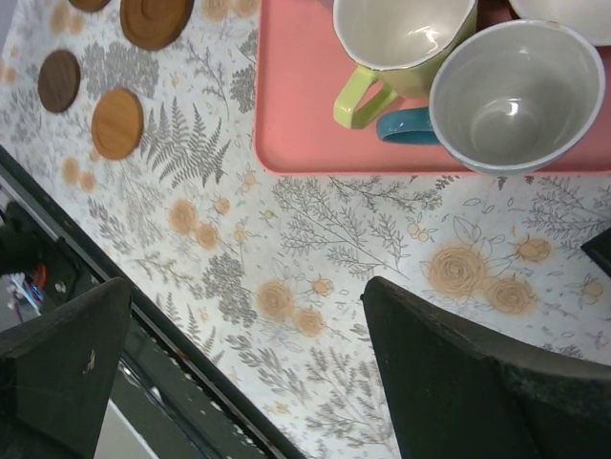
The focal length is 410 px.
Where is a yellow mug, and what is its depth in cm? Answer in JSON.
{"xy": [401, 35], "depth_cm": 25.5}
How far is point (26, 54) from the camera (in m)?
0.632
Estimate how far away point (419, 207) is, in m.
0.349
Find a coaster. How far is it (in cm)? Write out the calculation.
Location: (117, 124)
Opposite edges: (117, 89), (117, 159)
Apparent size = 159 - 89 = 70 px
Physical size: about 8.8 cm
Depth = focal length * physical size / apparent size = 410 * 8.8 / 70 = 51.5 cm
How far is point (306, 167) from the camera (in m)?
0.398
